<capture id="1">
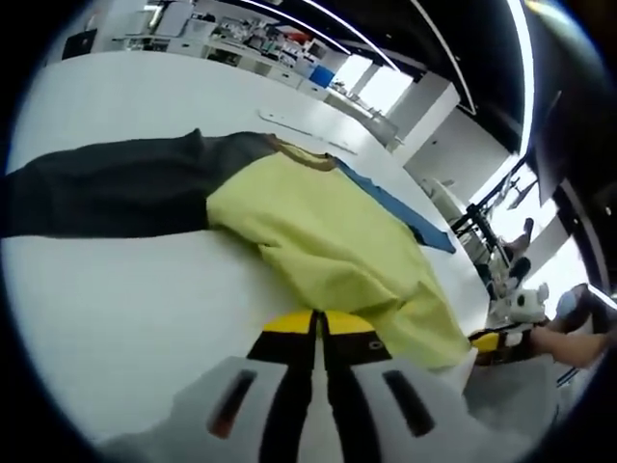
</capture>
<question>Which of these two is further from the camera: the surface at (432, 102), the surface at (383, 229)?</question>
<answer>That would be the surface at (432, 102).</answer>
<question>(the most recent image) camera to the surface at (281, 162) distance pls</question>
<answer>About 270 mm from the camera.</answer>
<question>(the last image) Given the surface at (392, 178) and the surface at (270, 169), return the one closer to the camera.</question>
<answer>I'd say the surface at (270, 169).</answer>
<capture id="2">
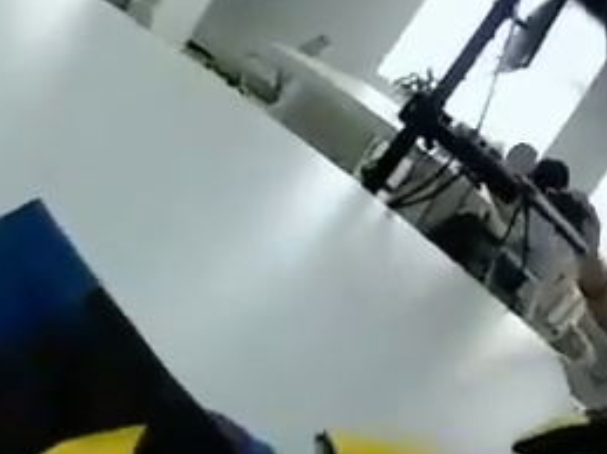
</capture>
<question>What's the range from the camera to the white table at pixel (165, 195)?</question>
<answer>Roughly 306 mm from the viewpoint.</answer>
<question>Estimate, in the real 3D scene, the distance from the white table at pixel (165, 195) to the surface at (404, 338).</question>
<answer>196 mm</answer>
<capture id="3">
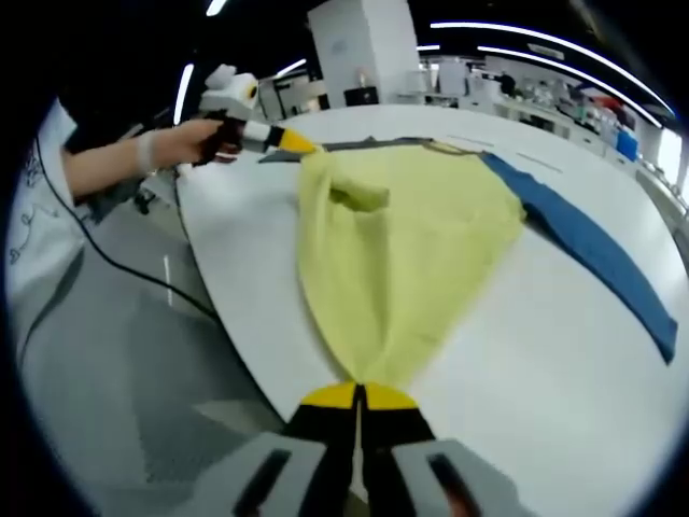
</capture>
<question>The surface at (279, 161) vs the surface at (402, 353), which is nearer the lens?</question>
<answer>Should be the surface at (402, 353).</answer>
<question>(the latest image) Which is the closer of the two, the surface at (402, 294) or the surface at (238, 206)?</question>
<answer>It's the surface at (402, 294).</answer>
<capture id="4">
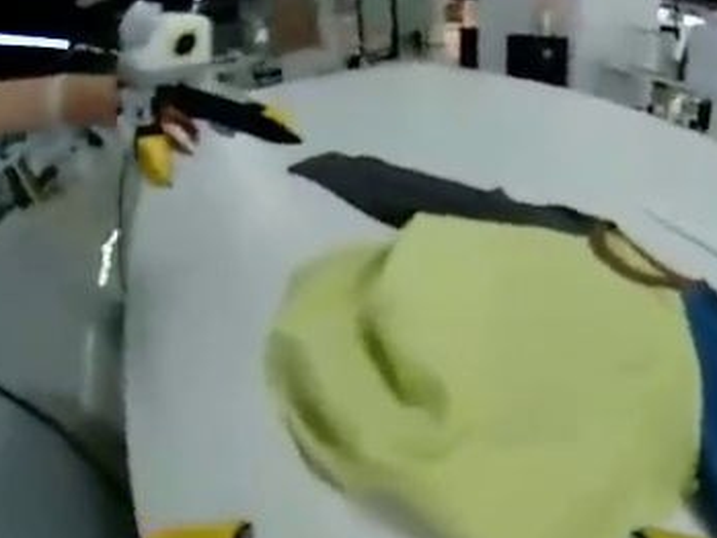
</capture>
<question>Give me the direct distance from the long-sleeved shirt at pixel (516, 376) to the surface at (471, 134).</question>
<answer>About 576 mm.</answer>
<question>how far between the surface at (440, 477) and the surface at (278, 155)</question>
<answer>I'd say 662 mm.</answer>
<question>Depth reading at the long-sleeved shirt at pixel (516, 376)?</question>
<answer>The camera is 255 mm from the long-sleeved shirt at pixel (516, 376).</answer>
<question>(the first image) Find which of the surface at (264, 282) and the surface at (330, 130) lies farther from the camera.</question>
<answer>That's the surface at (330, 130).</answer>
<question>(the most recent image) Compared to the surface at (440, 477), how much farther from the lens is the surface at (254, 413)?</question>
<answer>My estimate is 86 mm.</answer>
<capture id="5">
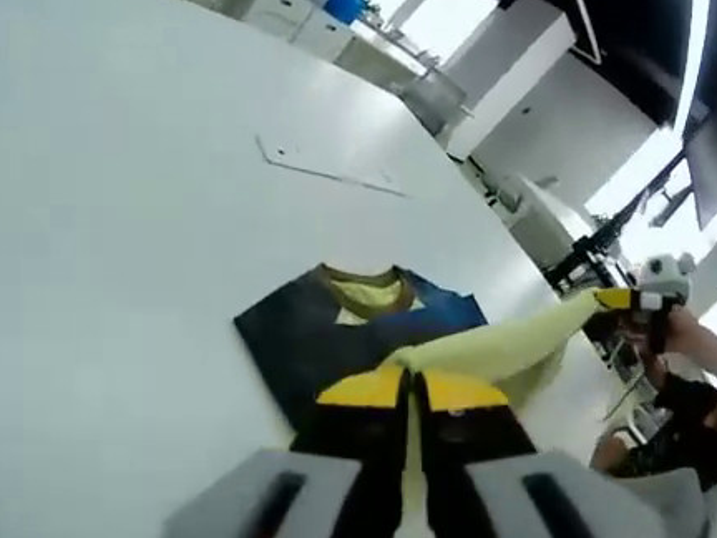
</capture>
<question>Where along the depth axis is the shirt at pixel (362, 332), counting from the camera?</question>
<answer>330 mm.</answer>
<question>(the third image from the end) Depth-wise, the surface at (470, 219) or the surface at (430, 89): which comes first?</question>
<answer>The surface at (470, 219) is closer.</answer>
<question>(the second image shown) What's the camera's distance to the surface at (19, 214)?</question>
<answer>184 mm, roughly.</answer>
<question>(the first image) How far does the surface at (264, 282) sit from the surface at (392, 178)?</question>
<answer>Looks like 551 mm.</answer>
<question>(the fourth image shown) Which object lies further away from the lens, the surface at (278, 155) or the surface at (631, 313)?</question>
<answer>The surface at (278, 155) is deeper.</answer>
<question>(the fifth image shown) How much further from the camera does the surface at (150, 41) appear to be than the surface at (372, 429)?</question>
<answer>I'd say 327 mm.</answer>
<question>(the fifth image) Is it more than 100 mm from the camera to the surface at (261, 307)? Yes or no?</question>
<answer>yes</answer>
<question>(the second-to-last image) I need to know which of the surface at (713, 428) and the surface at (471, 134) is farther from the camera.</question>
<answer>The surface at (471, 134), it's more distant.</answer>
